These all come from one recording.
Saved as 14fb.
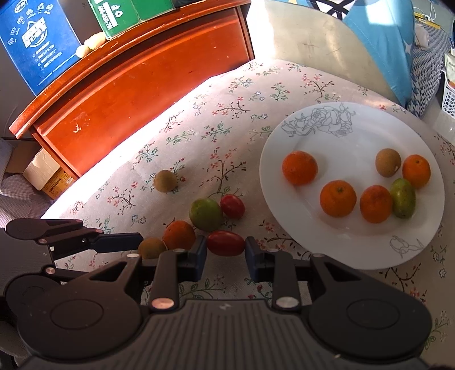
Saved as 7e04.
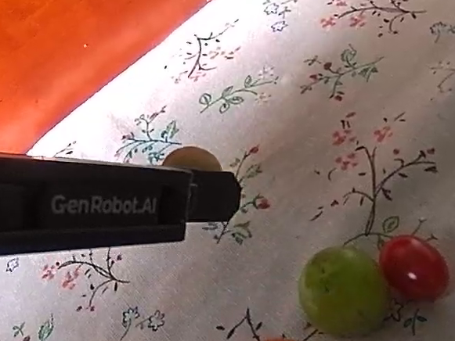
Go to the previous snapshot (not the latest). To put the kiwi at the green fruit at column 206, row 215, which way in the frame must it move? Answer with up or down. down
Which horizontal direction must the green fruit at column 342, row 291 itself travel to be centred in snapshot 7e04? left
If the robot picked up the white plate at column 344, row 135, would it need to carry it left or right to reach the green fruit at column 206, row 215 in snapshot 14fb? left
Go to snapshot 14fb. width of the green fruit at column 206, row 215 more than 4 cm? No
